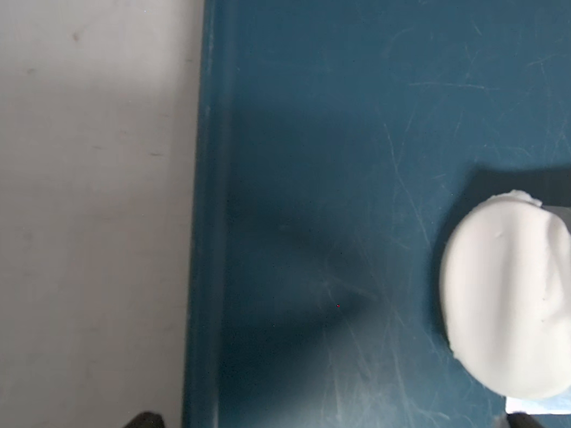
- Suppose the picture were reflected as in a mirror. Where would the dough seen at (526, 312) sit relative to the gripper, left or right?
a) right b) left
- b) left
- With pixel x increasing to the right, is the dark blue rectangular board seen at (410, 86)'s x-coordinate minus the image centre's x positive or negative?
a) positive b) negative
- a) positive
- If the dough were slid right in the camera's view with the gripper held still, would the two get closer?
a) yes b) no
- b) no
